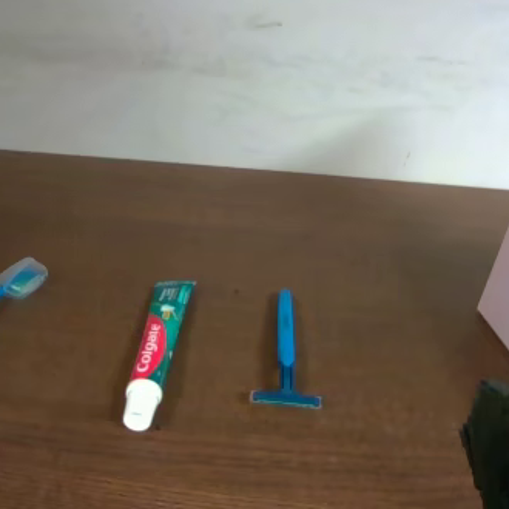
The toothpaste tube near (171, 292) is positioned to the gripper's left.
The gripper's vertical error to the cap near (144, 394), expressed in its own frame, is 5.4 in down.
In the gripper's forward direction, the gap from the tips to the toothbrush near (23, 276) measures 10.4 in.
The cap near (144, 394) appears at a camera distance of 11.3 in.
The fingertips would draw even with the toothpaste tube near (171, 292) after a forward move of 9.9 in.
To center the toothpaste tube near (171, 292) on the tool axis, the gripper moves 1.7 in left and 5.3 in down.
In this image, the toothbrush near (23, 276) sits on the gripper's left.
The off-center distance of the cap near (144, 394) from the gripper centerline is 1.9 in left.
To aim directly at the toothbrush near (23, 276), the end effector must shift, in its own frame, down.
